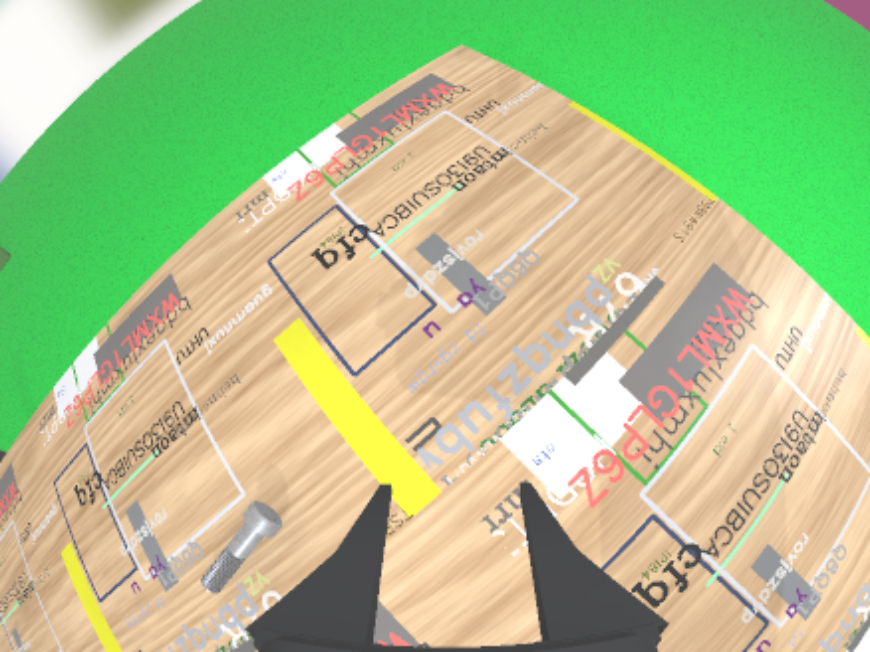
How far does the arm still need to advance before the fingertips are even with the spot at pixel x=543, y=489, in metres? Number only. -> 0.028
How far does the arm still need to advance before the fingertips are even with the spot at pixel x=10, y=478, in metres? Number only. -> 0.027
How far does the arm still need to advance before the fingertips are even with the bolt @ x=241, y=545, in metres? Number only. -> 0.005
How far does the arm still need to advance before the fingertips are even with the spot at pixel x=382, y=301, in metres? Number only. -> 0.104
